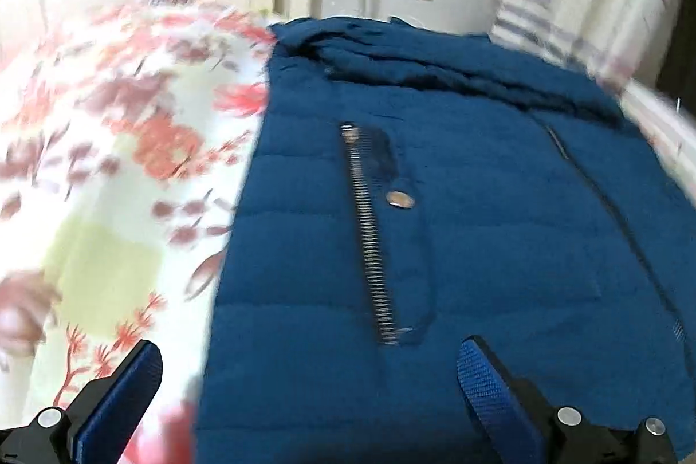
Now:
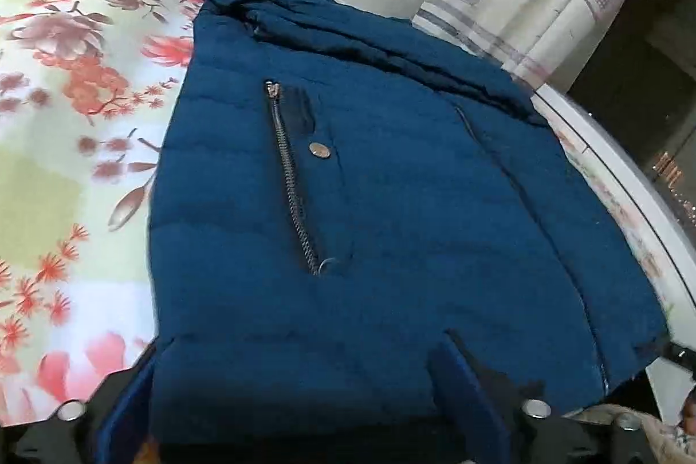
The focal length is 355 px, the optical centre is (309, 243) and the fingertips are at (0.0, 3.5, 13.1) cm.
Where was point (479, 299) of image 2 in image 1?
[569, 354]
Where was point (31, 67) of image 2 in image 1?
[99, 135]
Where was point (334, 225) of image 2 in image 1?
[413, 286]
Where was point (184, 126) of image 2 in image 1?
[258, 185]
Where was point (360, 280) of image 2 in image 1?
[439, 348]
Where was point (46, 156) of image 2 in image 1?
[120, 225]
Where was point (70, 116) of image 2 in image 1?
[143, 181]
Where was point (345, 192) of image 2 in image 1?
[425, 245]
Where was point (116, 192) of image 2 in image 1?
[193, 258]
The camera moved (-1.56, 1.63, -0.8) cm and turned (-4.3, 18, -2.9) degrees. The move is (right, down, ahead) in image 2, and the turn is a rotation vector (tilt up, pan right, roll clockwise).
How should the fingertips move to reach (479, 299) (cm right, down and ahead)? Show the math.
In image 1: (569, 354)
Lens distortion: too large to triangulate
Depth ~ 16.6 cm
Right of the camera ~ 8.7 cm
Down from the camera ~ 2.9 cm
Offset = (right, down, depth) - fingertips = (8.7, 2.9, 16.6) - (0.0, 3.5, 13.1) = (8.7, -0.6, 3.5) cm
Between the fingers? no
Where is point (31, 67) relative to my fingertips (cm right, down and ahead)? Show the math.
In image 1: (99, 135)
Lens distortion: too large to triangulate
Depth ~ 15.3 cm
Right of the camera ~ -17.9 cm
Down from the camera ~ -11.3 cm
Offset = (right, down, depth) - fingertips = (-17.9, -11.3, 15.3) - (0.0, 3.5, 13.1) = (-17.9, -14.8, 2.2) cm
Between the fingers? no
